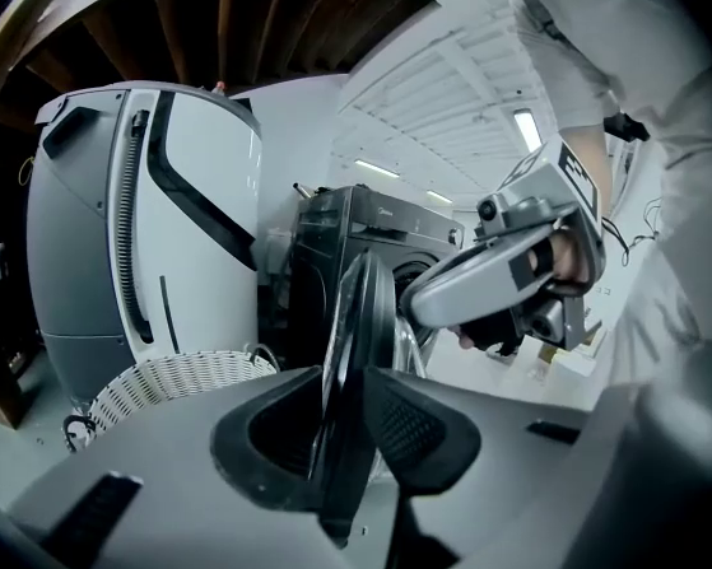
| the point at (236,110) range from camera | 31 centimeters |
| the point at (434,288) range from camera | 11 centimeters |
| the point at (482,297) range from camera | 10 centimeters |
